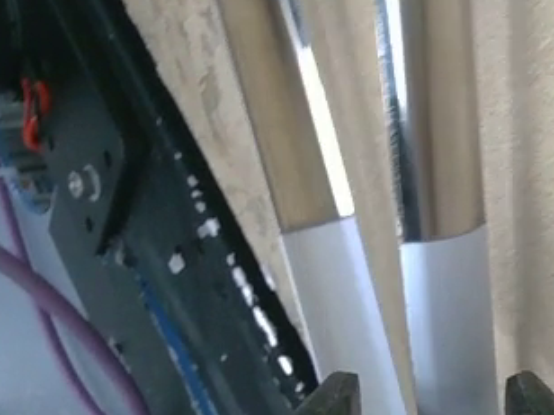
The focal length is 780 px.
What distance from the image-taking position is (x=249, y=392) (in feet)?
0.839

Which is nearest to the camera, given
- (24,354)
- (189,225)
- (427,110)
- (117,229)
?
(427,110)

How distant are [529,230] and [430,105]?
0.033 m

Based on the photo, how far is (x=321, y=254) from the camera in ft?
0.630

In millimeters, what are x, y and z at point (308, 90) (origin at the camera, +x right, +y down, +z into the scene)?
(8, -27, 191)

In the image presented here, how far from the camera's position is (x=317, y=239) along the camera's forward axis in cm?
19.2

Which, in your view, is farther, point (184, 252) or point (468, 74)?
point (184, 252)

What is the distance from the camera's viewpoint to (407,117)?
13.7cm

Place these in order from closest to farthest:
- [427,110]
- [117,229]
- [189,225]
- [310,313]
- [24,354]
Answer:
[427,110]
[310,313]
[189,225]
[117,229]
[24,354]

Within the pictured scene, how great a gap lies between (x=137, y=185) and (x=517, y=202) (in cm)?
17.5

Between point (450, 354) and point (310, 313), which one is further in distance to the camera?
point (310, 313)

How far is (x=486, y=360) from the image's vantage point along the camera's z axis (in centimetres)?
14.1

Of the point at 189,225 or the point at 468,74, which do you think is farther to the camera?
the point at 189,225

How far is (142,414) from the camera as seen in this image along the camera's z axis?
1.029ft

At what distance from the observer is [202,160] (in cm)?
26.7

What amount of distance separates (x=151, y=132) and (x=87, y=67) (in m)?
0.035

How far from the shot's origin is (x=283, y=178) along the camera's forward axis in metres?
0.195

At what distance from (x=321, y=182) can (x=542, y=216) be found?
6.3 cm

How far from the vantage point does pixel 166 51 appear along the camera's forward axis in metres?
0.266

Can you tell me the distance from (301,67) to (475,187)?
67 mm

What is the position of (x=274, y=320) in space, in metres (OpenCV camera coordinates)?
(0.000, 0.034, 0.239)

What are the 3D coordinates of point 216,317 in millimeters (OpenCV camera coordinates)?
(-19, 37, 266)

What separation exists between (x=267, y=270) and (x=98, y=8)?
0.121 meters
